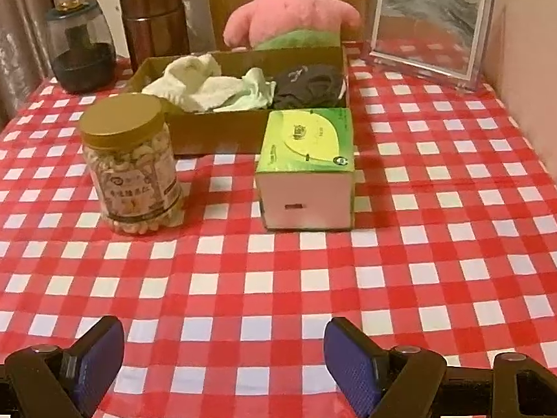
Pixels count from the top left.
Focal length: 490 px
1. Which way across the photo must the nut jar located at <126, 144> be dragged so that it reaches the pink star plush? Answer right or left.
right
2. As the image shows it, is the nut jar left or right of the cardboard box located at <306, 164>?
left
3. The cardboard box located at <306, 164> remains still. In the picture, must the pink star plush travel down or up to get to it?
down
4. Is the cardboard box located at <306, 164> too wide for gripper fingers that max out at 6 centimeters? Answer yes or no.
yes
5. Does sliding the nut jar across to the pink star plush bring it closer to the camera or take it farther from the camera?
farther
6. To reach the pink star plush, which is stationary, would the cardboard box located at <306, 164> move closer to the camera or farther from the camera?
farther
